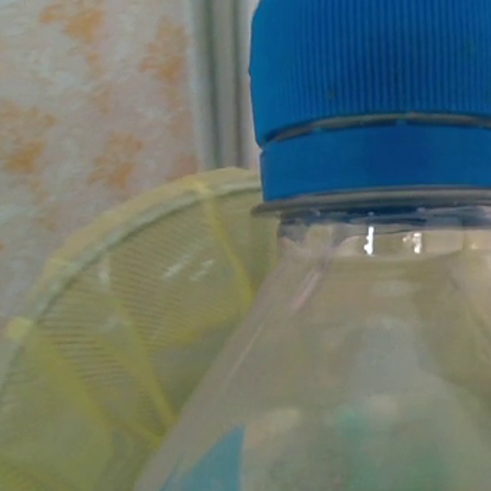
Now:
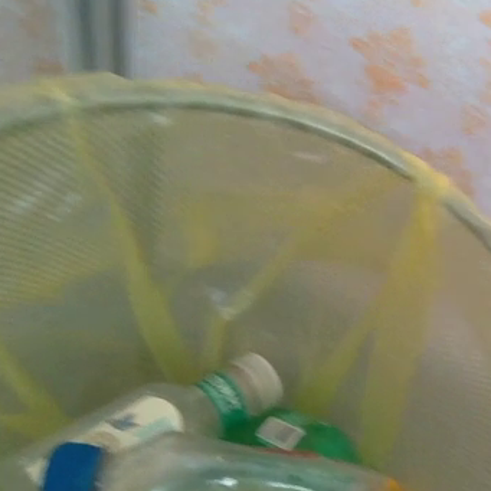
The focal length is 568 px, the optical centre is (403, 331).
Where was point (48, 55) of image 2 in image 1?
[186, 149]
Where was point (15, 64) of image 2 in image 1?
[162, 159]
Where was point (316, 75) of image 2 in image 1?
hidden
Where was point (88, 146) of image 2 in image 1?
[219, 222]
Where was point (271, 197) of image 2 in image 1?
hidden
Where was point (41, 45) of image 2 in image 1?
[181, 142]
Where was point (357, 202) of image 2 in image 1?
hidden
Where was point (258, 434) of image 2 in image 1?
hidden
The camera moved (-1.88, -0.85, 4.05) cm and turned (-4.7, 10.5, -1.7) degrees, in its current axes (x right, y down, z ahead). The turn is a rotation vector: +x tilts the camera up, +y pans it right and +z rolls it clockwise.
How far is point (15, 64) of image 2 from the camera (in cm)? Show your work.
In image 1: (162, 159)
Lens distortion: too large to triangulate
Depth by eye ≈ 39.8 cm
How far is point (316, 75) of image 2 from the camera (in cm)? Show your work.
In image 1: hidden, so can't triangulate
Depth by eye ≈ 43.0 cm
